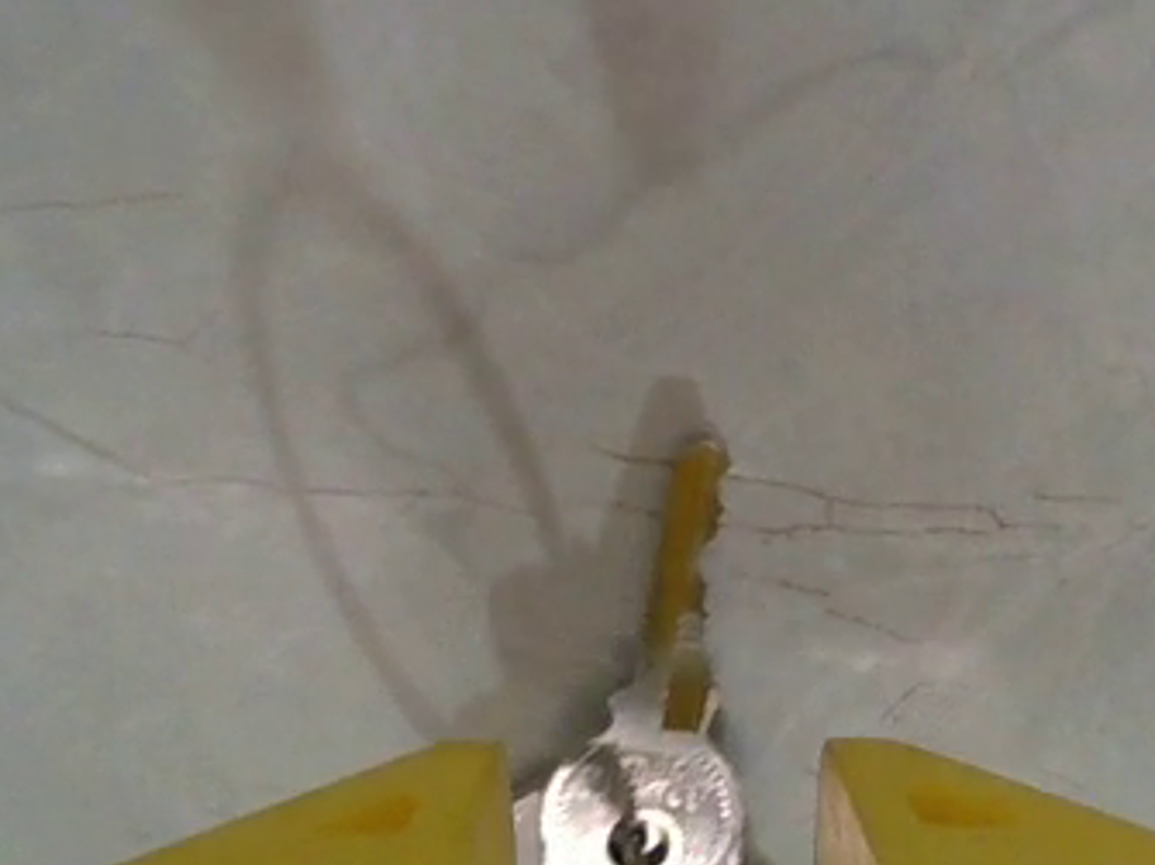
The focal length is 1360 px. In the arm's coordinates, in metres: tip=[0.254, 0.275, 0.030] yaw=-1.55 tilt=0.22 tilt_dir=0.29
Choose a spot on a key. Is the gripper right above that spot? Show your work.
Key: at (680, 577)
Going straight down, the gripper lands at: (671, 682)
Gap right in the picture ≈ 0.001 m
Gap up in the picture ≈ 0.009 m
Picture right, in the arm's axes = (cos(yaw), sin(yaw)) = (cos(-1.55), sin(-1.55)) = (0.021, -1.000)
Picture up, in the arm's axes = (-sin(yaw), cos(yaw)) = (1.000, 0.021)
Move = gap right * picture right + gap up * picture up = 0.001 * (0.021, -1.000) + 0.009 * (1.000, 0.021) = (0.009, -0.001) m
Goal = tip + move = (0.254, 0.275) + (0.009, -0.001) = (0.263, 0.274) m
Distance to move = sqrt(0.009^2 + (-0.001)^2) = 0.009 m
Lined up (within 0.02 m)? 0.009 < 0.02, so yes
